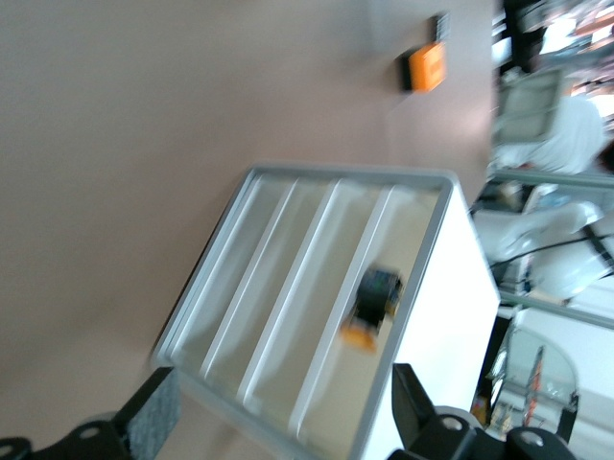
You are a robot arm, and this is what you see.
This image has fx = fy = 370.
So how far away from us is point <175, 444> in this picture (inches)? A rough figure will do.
20 inches, roughly.

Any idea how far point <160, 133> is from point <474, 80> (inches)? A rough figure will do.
Estimated: 42 inches.

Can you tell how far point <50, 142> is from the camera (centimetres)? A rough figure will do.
It's about 33 centimetres away.

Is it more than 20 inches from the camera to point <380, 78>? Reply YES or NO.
YES.

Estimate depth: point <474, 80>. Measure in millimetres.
Looks like 1150 millimetres.

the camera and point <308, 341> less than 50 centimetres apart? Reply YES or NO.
YES.

